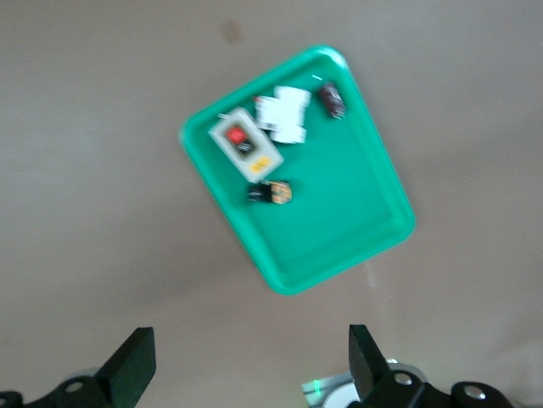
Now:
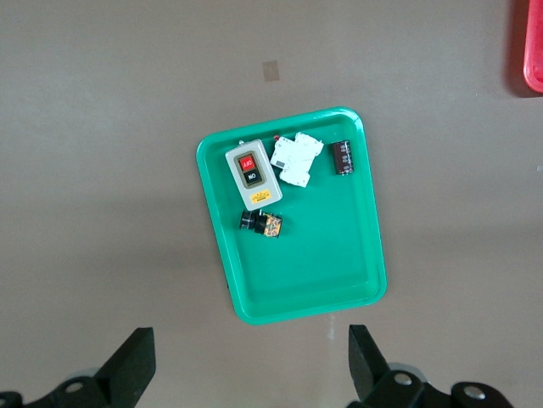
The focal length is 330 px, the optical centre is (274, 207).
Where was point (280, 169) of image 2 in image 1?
[272, 131]
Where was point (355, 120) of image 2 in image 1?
[334, 56]
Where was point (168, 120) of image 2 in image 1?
[144, 117]
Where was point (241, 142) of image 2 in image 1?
[220, 115]
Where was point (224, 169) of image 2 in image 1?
[215, 148]
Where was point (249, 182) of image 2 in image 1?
[243, 154]
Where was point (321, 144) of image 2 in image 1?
[305, 92]
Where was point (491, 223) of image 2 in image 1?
[507, 121]
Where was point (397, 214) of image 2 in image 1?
[405, 142]
